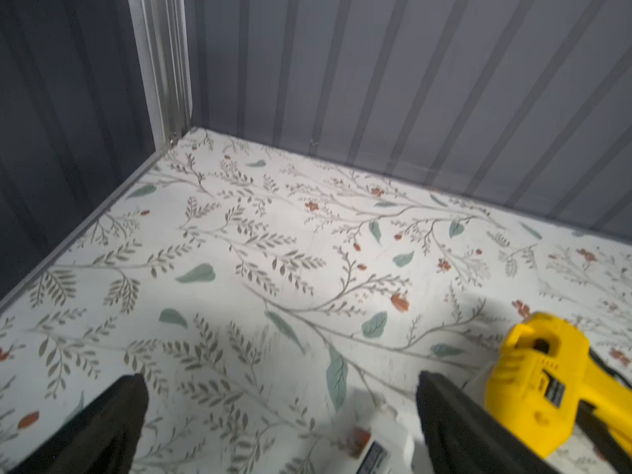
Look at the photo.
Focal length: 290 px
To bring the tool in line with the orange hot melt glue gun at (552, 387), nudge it right.
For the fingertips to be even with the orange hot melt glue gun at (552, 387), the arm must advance 44 mm.
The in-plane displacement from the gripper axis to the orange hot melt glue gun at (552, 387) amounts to 156 mm to the right and 62 mm down.
